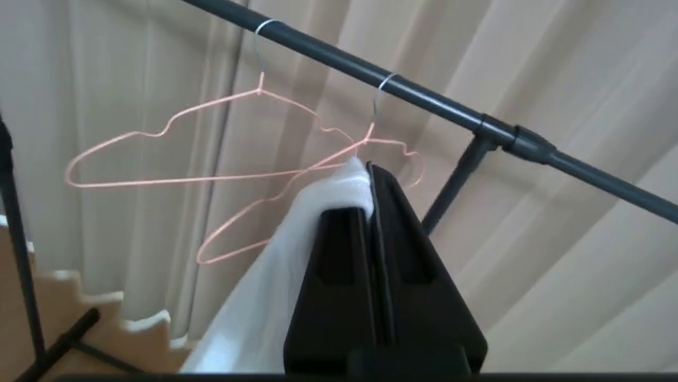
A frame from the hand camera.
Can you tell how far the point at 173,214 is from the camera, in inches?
The depth of the point at 173,214 is 41.0 inches.
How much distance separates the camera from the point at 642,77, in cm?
In this image, the depth of the point at 642,77 is roughly 56.0 centimeters.
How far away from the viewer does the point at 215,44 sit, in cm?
The point at 215,44 has a depth from the camera of 72.8 centimeters.
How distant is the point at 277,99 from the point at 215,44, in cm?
The point at 215,44 and the point at 277,99 sit about 17.2 centimeters from each other.
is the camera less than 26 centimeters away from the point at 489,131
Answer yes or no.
No.
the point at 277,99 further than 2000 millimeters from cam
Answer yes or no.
No.
